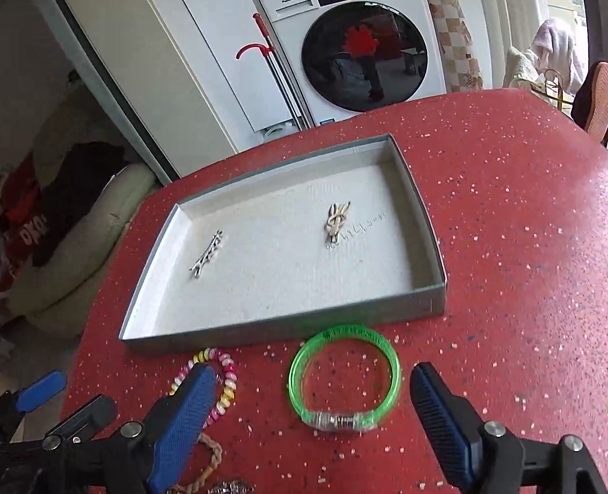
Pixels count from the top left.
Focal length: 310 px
is the camera less than 60 cm away from the cream rabbit-ear clip seen at x=337, y=222
True or false?
=> True.
How far does the grey tray seen at x=280, y=329 lie from the point of view of this shot?
=> 21.1 cm.
Which of the two, the silver hair clip seen at x=212, y=247 or the silver brooch seen at x=231, y=489, is further from the camera?
=> The silver hair clip.
Checking: how far is the grey tray seen at x=280, y=329 from the spot at pixel x=506, y=358?
=> 15.8 cm.
Guess how far the spot at pixel x=522, y=197 is from the lens.
=> 23.5 cm.
